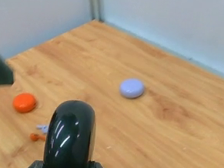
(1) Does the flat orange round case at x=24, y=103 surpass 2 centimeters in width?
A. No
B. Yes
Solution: B.
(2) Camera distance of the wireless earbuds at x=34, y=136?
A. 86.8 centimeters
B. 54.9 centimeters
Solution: B.
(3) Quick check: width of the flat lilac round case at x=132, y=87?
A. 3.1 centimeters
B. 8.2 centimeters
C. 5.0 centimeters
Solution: C.
